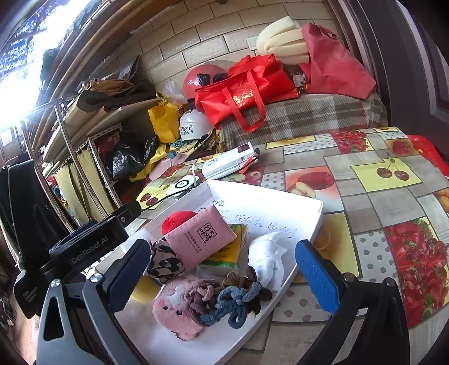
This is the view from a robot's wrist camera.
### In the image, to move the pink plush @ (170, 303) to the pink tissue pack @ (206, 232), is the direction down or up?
up

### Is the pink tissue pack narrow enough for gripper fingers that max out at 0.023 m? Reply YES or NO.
NO

